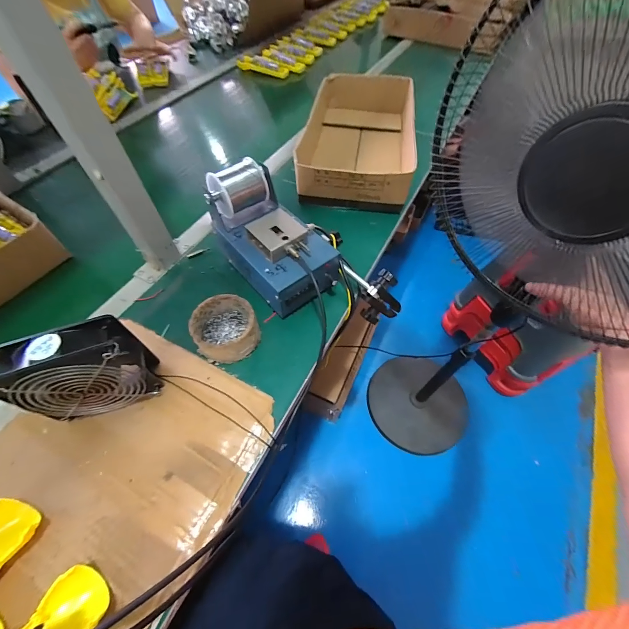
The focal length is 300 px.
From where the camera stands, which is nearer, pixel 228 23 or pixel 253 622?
pixel 253 622

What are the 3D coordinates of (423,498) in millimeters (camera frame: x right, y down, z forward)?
(364, 610, 998)

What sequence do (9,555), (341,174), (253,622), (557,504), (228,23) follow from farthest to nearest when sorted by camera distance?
(228,23), (557,504), (341,174), (253,622), (9,555)

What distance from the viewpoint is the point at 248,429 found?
0.367 meters

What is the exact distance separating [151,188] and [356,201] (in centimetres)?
90.4

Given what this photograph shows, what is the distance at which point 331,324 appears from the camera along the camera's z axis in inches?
18.91

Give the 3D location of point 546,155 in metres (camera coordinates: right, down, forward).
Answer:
(0.236, -0.162, 0.306)

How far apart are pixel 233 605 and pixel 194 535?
197 millimetres

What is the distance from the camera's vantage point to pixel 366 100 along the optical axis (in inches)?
30.75

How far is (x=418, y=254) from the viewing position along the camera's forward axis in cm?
141.4

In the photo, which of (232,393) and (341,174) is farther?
(341,174)

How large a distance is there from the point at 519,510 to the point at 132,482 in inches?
44.55

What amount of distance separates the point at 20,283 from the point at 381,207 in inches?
24.39

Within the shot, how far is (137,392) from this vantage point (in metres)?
0.354

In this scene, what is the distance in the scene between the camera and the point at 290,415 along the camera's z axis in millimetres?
379

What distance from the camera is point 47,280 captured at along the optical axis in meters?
0.505

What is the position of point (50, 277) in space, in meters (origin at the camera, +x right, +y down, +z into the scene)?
(-0.446, -0.063, 0.508)

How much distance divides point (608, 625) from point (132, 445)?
1.405 ft

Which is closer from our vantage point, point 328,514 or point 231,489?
point 231,489

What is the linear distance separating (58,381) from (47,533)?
0.510ft

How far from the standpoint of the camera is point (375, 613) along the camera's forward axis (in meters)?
0.446

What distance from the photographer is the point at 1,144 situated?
2.093 ft

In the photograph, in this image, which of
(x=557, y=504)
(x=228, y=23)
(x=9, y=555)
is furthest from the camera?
(x=228, y=23)
